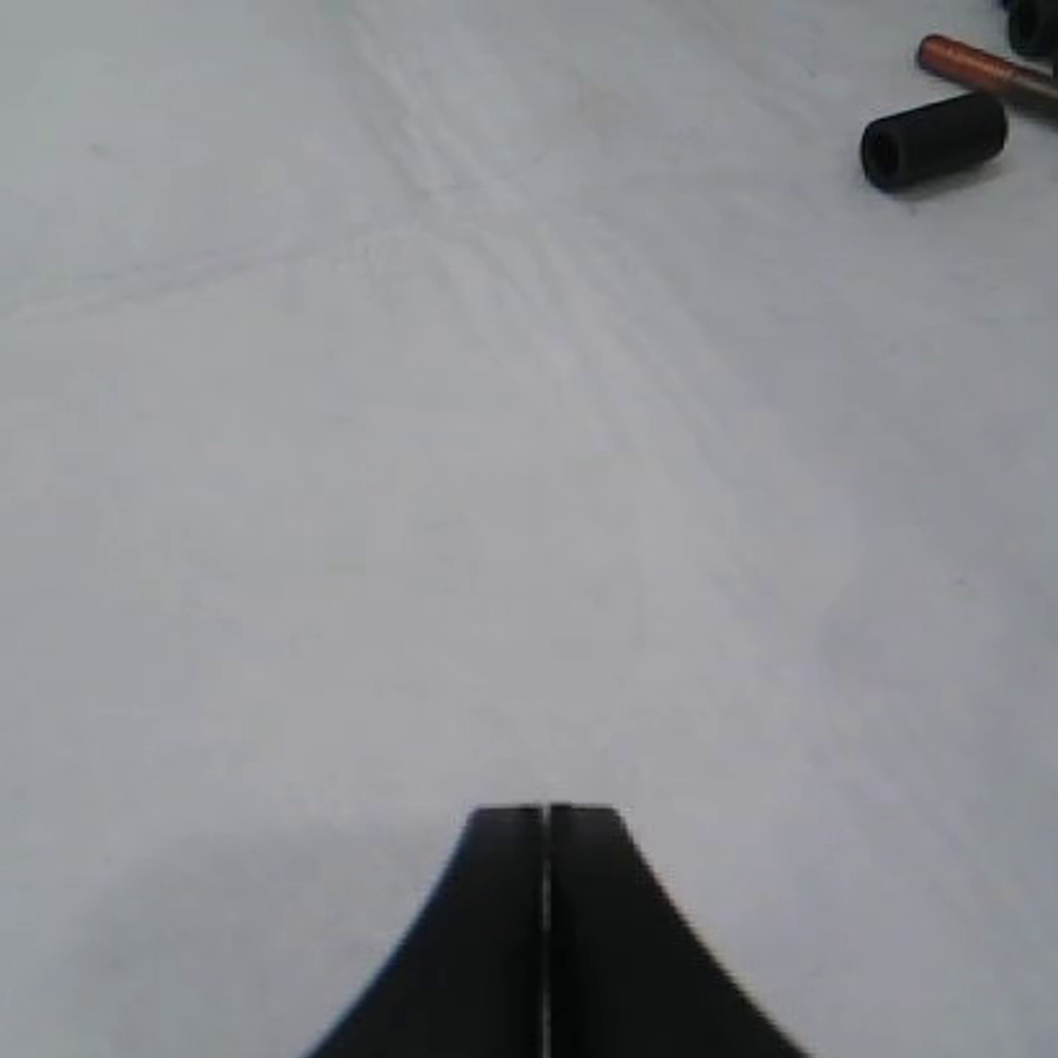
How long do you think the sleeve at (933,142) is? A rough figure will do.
About 4 centimeters

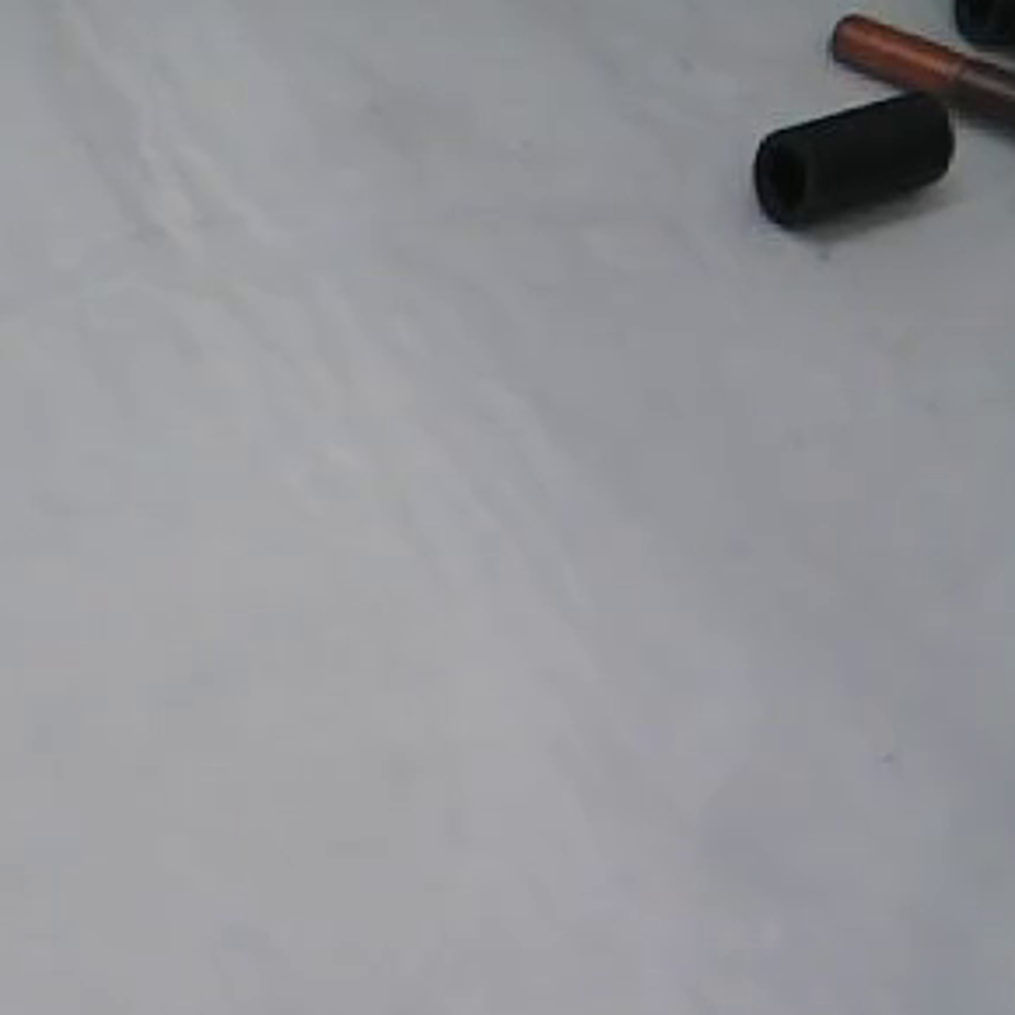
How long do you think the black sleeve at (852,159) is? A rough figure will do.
About 4 centimeters

